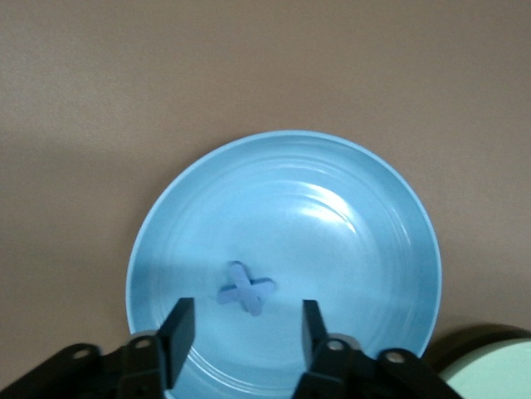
For the blue plate at (365,224), give the up-or-down offset from the gripper's boresight in the wrist image.
[a] up by 4 centimetres [b] down by 4 centimetres
a
Tell me whether the jaws would still fall short of the blue plate at (365,224) once pushed 4 centimetres along their axis.
[a] No [b] Yes
b
For alignment with the blue plate at (365,224), is a left correction of the hand required?
[a] Yes [b] No
b
